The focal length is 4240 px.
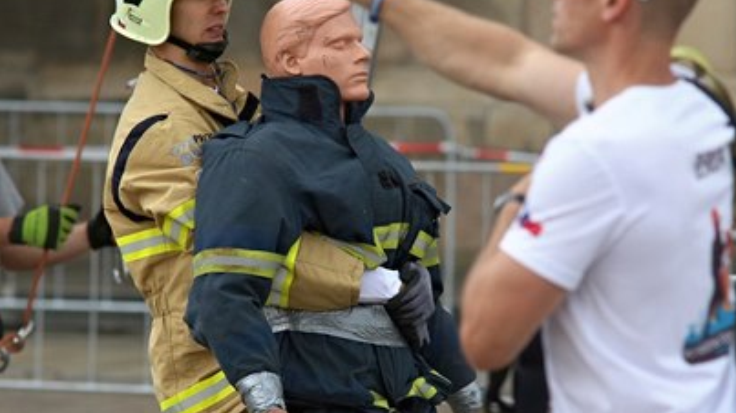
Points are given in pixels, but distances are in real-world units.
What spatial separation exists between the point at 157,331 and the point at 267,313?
19.2 inches

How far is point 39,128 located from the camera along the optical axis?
27694 millimetres

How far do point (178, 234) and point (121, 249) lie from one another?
0.99ft

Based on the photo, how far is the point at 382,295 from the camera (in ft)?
29.5

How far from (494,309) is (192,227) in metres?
2.78

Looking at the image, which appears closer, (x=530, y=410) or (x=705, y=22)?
(x=530, y=410)

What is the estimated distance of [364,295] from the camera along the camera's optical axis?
895 centimetres

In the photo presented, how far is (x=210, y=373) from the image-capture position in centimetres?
915

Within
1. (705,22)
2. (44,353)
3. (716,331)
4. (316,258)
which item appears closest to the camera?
(716,331)

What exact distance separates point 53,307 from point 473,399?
1232 centimetres

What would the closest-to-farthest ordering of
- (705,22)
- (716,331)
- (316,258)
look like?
(716,331) → (316,258) → (705,22)

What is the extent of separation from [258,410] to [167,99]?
1.17 meters

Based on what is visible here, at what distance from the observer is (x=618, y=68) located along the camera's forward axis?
647cm

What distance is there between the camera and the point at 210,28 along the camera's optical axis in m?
9.61

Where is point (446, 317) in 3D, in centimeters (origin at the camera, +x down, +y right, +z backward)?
(25, 18, -969)

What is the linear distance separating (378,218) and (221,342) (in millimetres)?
682

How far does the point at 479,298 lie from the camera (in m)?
6.40

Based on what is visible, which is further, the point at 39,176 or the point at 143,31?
the point at 39,176

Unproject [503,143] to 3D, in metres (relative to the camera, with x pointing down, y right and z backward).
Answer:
(-0.41, 0.89, -27.84)

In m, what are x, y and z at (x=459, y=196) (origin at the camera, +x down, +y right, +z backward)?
(-0.05, 0.49, -22.94)

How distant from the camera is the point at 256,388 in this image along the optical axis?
8.49m

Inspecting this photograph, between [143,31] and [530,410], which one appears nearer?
[530,410]

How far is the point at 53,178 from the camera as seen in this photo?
23.7 metres
